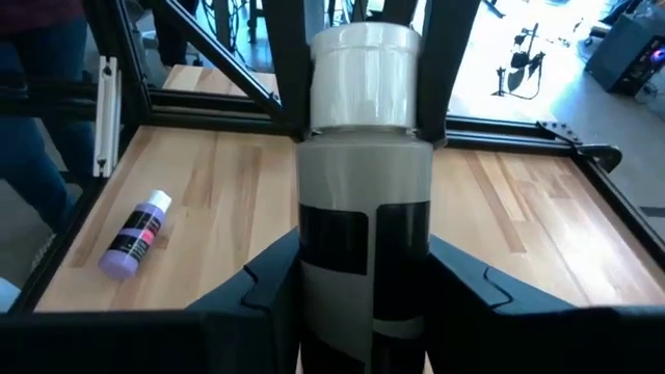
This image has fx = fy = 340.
**Would a gripper starting at the left edge of the image have less or more risk of hitting the paint bottle at column 123, row 256 than one at the right edge? Return JSON.**
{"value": "more"}

**Cropping slivers off the image's upper edge, which object is lost sooner, the paint bottle at column 123, row 256 or the cap at column 160, row 198? Return JSON.**
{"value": "the cap"}

**Turning the image 90 degrees counterclockwise, in which half would the cap at column 160, row 198 land, top or bottom? Return JSON.**
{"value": "bottom"}

